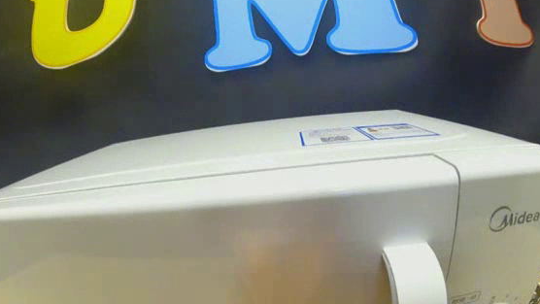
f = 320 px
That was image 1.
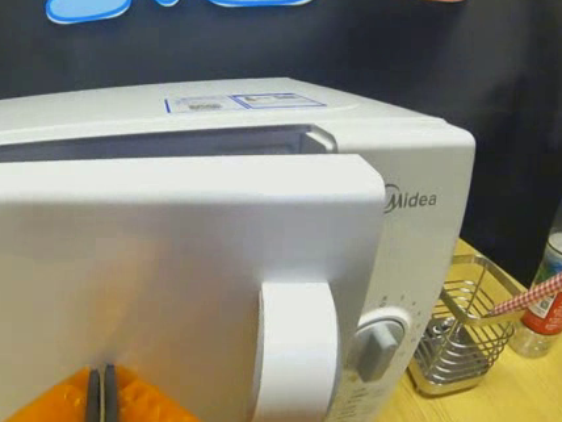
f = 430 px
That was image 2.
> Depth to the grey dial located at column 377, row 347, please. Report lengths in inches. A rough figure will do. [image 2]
8 inches
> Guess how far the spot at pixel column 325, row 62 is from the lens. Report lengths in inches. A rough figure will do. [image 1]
20 inches
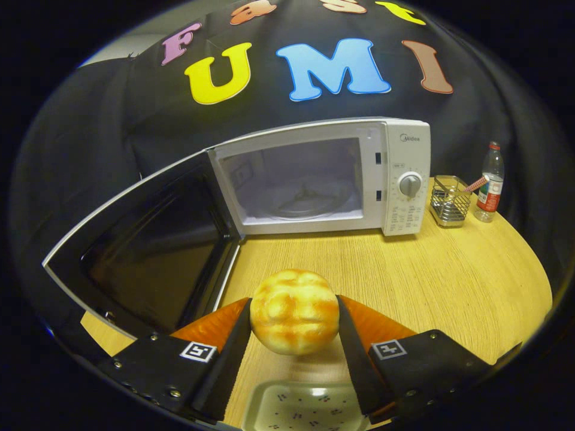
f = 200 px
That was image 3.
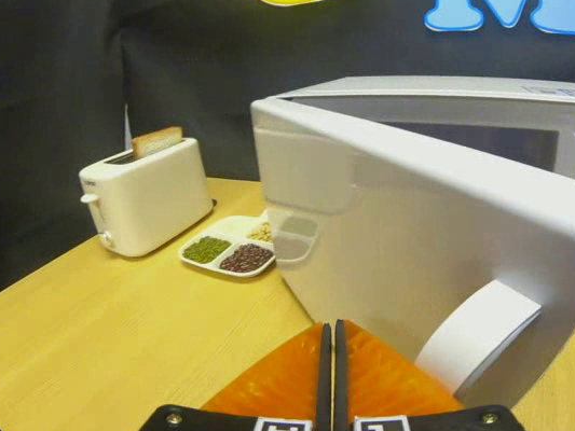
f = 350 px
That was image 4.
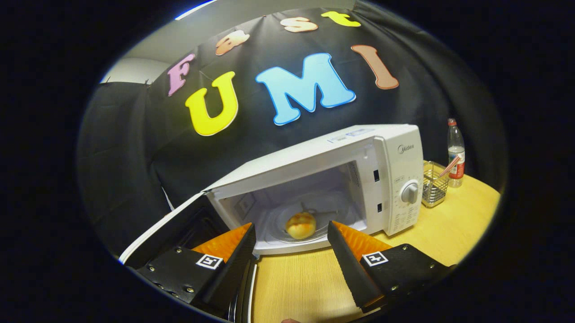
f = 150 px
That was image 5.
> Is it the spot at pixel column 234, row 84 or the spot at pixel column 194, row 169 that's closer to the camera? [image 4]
the spot at pixel column 194, row 169
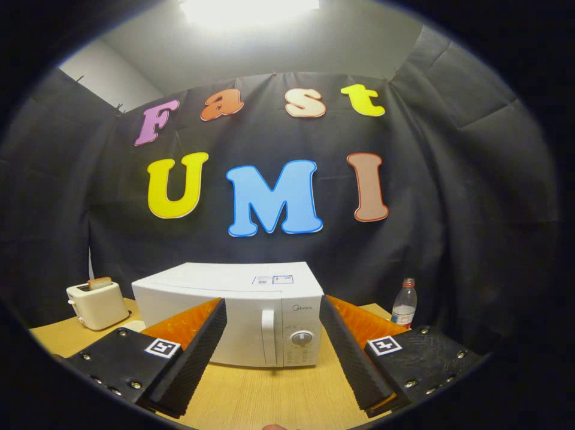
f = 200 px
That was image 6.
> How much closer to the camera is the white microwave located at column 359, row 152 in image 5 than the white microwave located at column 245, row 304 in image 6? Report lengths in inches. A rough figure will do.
4 inches
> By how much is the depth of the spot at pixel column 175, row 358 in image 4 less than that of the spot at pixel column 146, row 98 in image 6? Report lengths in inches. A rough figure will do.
42 inches
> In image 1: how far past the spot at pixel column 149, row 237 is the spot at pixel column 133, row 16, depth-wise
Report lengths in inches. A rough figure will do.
15 inches
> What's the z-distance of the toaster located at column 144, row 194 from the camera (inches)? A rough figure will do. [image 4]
20 inches
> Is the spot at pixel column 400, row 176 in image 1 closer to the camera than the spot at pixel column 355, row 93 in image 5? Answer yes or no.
yes
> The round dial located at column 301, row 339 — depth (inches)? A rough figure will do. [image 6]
11 inches
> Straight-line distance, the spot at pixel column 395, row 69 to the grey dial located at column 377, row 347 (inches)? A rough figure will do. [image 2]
19 inches
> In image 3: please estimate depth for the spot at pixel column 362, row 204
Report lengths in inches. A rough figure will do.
14 inches
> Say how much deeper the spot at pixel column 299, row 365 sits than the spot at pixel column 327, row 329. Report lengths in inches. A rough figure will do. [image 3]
3 inches
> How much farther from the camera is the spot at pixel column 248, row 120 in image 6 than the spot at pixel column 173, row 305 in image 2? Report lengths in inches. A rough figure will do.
25 inches
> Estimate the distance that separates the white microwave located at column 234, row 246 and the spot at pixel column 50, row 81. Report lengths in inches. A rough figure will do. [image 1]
25 inches
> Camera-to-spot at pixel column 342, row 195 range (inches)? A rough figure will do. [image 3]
18 inches
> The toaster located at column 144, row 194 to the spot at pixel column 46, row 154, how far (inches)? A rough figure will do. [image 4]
19 inches
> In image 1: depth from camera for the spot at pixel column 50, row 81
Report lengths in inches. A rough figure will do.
21 inches
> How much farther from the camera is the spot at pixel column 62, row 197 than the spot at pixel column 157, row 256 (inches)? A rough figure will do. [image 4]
11 inches
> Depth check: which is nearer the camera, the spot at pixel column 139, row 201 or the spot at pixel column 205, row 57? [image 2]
the spot at pixel column 139, row 201
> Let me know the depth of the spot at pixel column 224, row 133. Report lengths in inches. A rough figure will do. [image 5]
23 inches
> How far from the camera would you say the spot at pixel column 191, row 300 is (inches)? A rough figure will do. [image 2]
5 inches
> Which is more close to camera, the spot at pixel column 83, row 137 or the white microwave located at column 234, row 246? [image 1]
the white microwave located at column 234, row 246
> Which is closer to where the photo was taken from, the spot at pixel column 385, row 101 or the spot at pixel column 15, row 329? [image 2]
the spot at pixel column 15, row 329
